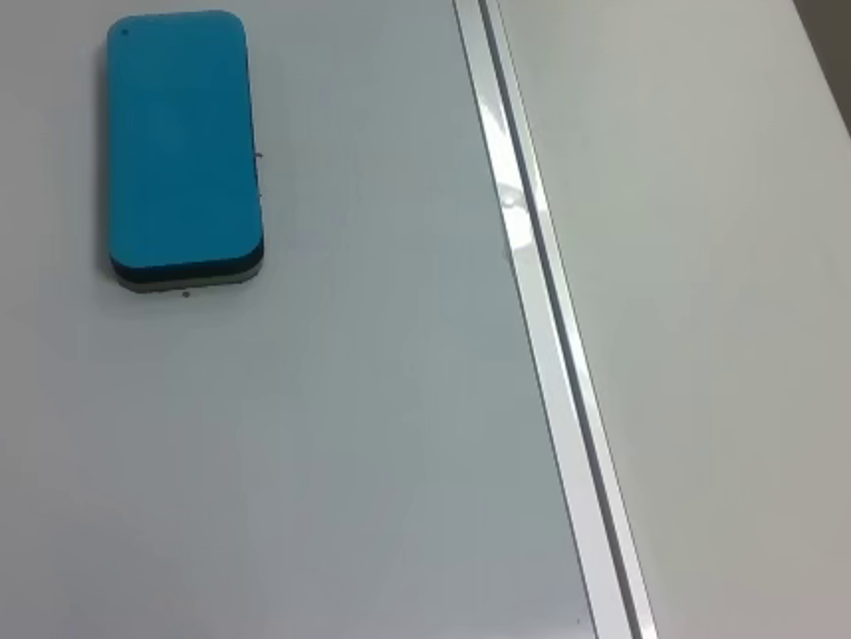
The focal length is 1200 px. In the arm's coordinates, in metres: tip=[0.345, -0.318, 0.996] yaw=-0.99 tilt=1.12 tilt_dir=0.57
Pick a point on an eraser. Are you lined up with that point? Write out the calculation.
Eraser: at (183, 141)
Going straight down, the gripper lands: below the image
Offset right in the image ≈ -0.070 m
Offset up in the image ≈ 0.245 m
Image right, in the arm's axes = (cos(yaw), sin(yaw)) = (cos(-0.99), sin(-0.99)) = (0.549, -0.836)
Image up, in the arm's axes = (-sin(yaw), cos(yaw)) = (0.836, 0.549)
Move = offset right × image right + offset up × image up = -0.070 × (0.549, -0.836) + 0.245 × (0.836, 0.549) = (0.166, 0.193) m
New position = tip + move = (0.345, -0.318) + (0.166, 0.193) = (0.511, -0.125) m
Length of the move = √(0.166² + 0.193²) = 0.255 m
Lined up (within 0.02 m)? 0.255 ≥ 0.02, so no
